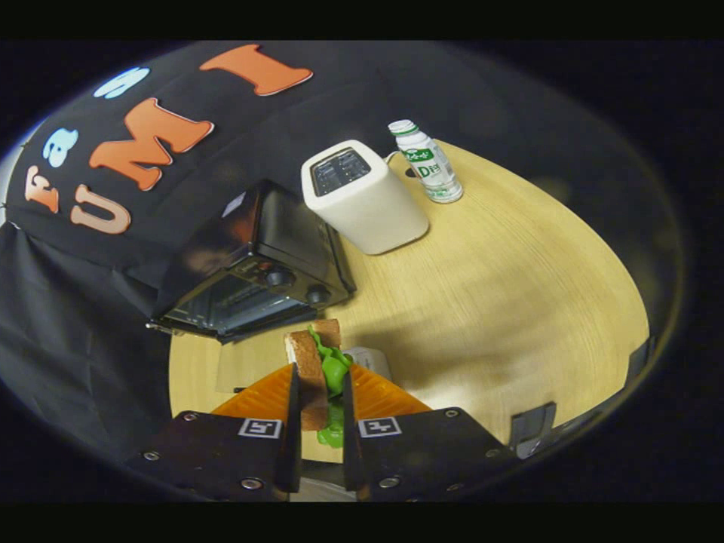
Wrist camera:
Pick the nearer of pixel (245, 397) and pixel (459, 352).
pixel (245, 397)
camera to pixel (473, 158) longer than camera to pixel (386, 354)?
Yes.
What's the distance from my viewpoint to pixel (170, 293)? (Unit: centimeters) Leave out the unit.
32.3
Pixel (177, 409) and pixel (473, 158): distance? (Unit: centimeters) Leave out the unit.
108.1
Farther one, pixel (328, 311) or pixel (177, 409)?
pixel (177, 409)
